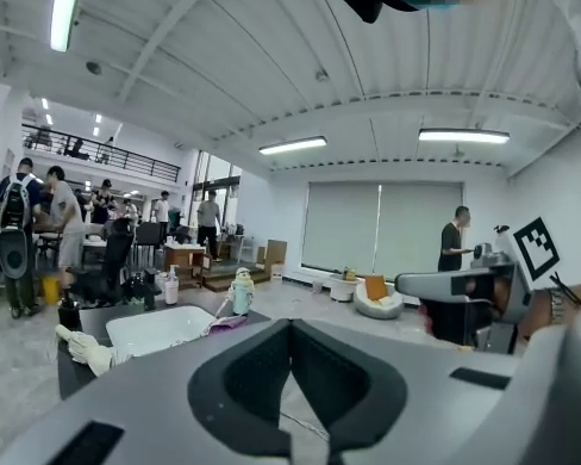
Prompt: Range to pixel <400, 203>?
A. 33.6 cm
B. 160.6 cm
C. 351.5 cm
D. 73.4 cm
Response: C. 351.5 cm

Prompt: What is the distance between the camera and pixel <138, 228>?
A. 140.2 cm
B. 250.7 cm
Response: B. 250.7 cm

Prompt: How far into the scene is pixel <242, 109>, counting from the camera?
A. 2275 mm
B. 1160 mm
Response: A. 2275 mm

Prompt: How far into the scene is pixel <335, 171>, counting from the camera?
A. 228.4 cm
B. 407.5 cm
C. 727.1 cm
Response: B. 407.5 cm

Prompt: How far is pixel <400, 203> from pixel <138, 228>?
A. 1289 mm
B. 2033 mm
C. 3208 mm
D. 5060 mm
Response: D. 5060 mm

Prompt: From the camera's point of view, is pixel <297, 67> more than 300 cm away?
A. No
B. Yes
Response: A. No

